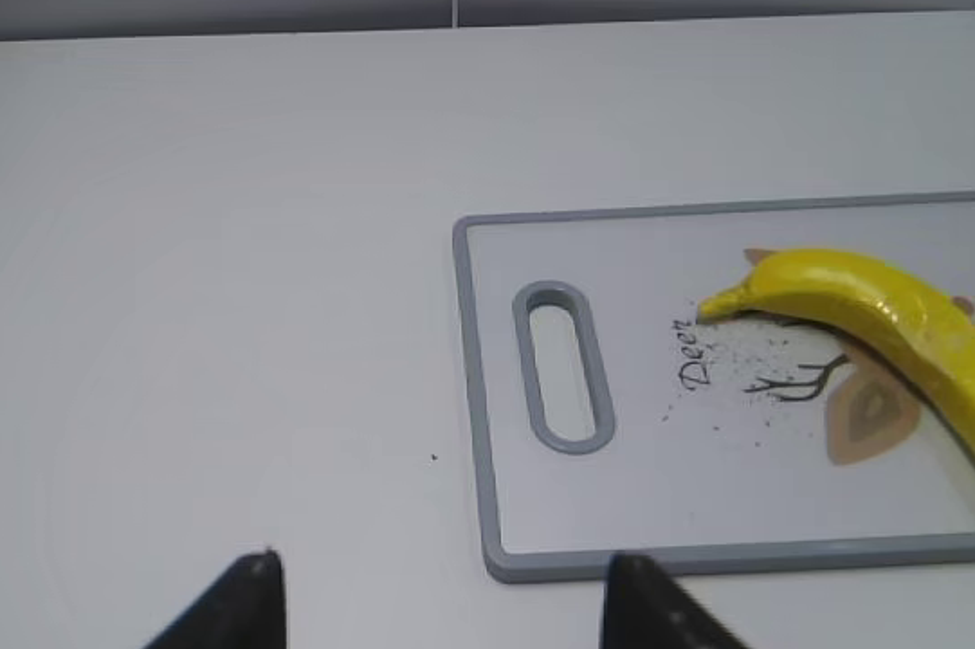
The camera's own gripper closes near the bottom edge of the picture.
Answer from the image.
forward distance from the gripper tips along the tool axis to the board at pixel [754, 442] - 27.3 cm
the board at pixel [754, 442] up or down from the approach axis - down
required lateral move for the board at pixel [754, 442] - right
